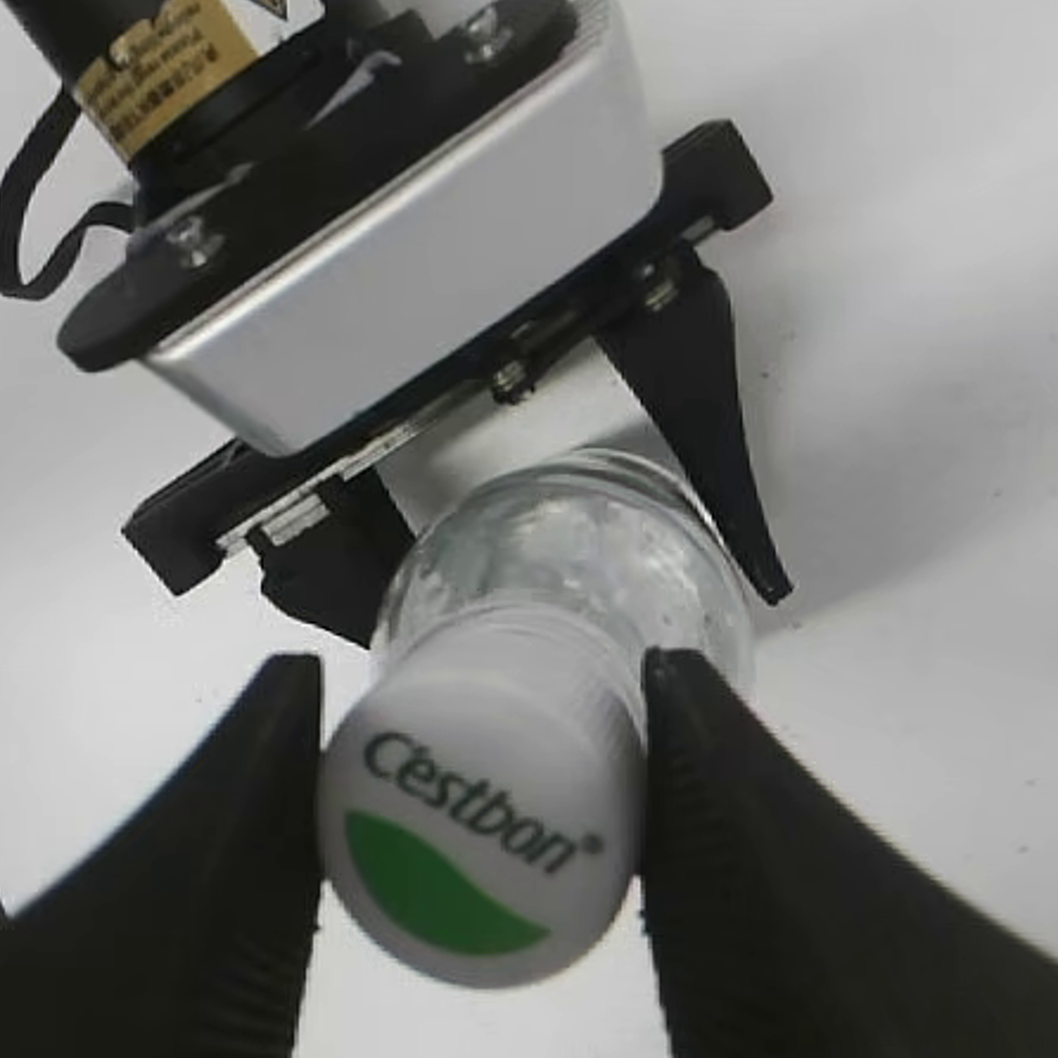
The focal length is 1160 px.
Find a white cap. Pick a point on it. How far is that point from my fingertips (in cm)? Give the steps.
Where the fingertips would meet: at (487, 751), depth ≈ 12.1 cm
White cap: at (485, 774), depth ≈ 10.2 cm
Forward = object depth - fingertip depth = 10.2 - 12.1 = -1.9 cm
Right of the fingertips ≈ 0.0 cm
Down from the fingertips ≈ -0.2 cm
Total distance = √(forward² + right² + down²) = √((-1.9)² + 0.0² + (-0.2)²) = 1.9 cm
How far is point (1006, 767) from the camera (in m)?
0.268
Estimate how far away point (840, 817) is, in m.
0.087
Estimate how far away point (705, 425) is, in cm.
22.4
